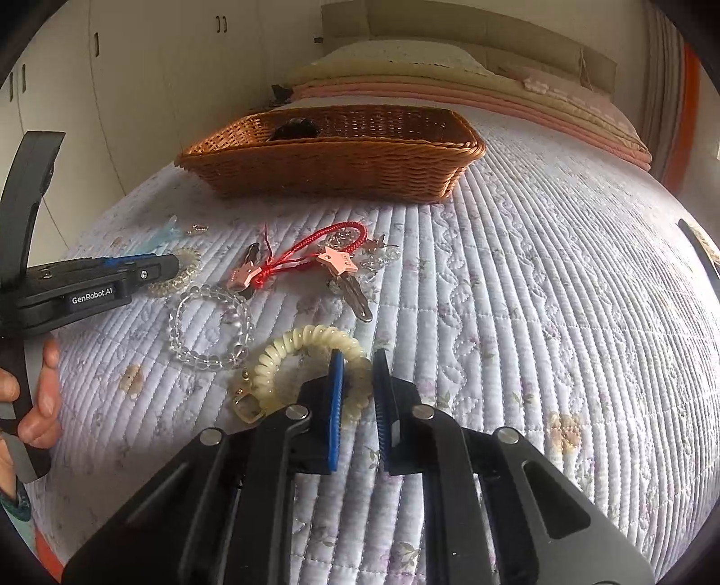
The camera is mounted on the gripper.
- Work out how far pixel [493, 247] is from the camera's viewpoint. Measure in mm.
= 187
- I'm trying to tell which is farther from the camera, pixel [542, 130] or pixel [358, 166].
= pixel [542, 130]
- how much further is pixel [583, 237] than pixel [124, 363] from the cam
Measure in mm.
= 79
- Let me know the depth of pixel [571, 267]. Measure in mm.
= 171
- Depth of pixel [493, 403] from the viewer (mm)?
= 109
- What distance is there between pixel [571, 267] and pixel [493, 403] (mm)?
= 141
